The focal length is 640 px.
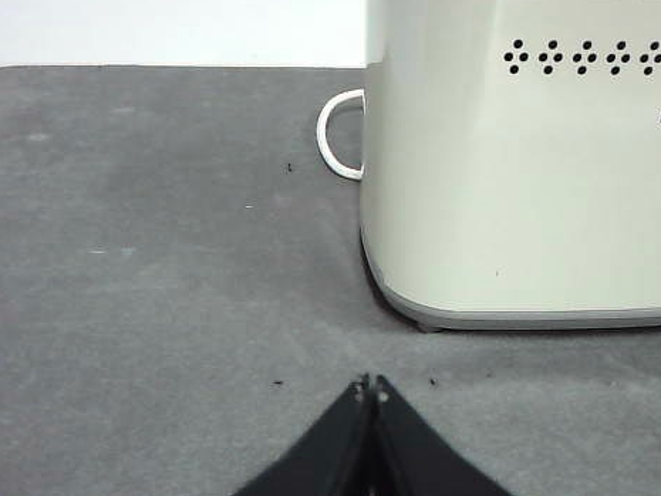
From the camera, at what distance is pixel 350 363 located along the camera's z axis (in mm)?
323

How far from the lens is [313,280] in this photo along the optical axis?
1.268ft

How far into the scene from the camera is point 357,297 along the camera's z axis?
0.371 metres

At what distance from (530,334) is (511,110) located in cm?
12.9

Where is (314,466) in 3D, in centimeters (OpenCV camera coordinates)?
(-0.2, 3.1, 9.2)

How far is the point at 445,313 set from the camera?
32.8cm

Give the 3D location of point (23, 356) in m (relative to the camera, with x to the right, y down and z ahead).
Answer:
(-0.153, 0.054, 0.334)

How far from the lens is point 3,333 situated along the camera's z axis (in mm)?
349

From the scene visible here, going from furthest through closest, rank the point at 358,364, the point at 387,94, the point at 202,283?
the point at 202,283
the point at 358,364
the point at 387,94

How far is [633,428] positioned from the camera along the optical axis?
0.278 metres

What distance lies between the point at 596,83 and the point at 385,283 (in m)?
0.147

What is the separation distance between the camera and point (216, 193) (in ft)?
1.596

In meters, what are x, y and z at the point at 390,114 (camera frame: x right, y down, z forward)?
(0.028, -0.062, 0.299)

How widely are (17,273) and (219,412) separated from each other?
7.02 inches

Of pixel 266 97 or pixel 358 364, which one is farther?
pixel 266 97

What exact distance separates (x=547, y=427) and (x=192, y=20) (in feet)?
2.007

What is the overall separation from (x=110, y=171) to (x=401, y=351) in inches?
11.96

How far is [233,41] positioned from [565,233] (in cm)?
54.9

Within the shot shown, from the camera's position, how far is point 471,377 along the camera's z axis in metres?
0.310

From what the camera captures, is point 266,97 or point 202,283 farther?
point 266,97

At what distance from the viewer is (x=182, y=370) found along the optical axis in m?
0.322

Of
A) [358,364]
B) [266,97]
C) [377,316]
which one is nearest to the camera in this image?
[358,364]
